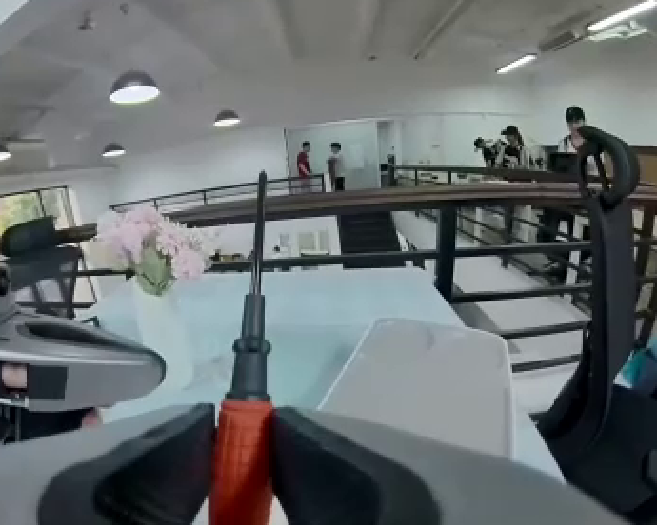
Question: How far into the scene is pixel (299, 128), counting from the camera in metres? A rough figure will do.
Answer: 5.1 meters

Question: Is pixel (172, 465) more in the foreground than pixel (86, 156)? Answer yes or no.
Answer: yes

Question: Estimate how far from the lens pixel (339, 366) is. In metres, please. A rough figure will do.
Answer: 0.5 meters

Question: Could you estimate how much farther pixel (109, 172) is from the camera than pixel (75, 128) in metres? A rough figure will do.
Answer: 0.9 meters

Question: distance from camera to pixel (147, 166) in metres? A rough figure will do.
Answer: 4.8 meters

